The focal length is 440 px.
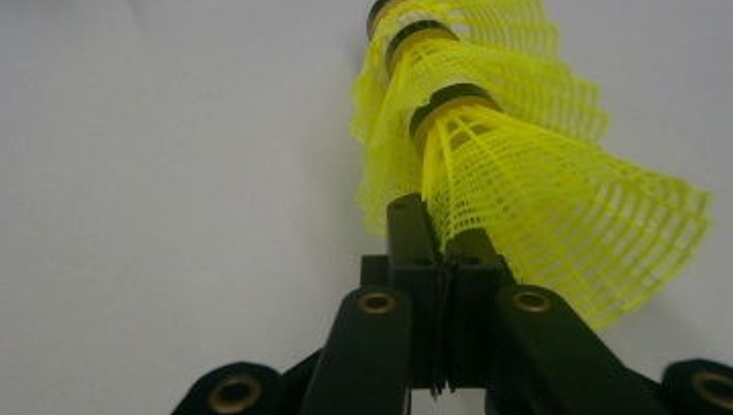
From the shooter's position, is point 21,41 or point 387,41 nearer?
point 387,41

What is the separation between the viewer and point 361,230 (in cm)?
14.2

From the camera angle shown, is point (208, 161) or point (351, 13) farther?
point (351, 13)

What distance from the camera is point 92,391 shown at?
0.396 feet

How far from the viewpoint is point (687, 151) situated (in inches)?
6.04

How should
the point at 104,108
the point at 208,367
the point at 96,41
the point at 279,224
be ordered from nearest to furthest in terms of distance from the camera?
the point at 208,367 < the point at 279,224 < the point at 104,108 < the point at 96,41

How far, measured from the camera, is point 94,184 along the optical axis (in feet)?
0.515

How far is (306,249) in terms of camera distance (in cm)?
14.0

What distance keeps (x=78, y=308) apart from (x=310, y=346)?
0.070 metres

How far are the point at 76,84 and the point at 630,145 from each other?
218mm

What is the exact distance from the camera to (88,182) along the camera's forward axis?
15.8cm

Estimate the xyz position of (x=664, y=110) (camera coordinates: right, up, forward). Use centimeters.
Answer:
(11.5, 3.7, 16.4)

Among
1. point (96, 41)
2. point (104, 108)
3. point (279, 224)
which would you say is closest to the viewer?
point (279, 224)

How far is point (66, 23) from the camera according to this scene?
20.5 centimetres

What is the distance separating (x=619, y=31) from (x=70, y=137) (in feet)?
0.752

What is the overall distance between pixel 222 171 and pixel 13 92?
0.100 m

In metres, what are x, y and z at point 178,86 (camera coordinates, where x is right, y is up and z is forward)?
(-0.075, 0.049, 0.181)

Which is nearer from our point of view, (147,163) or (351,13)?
(147,163)

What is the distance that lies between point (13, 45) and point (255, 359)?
7.19 inches

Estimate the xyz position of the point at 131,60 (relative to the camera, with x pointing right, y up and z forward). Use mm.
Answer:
(-99, 62, 190)

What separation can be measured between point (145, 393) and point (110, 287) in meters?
0.035

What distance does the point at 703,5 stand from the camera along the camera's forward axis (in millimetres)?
196

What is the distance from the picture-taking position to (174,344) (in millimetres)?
126
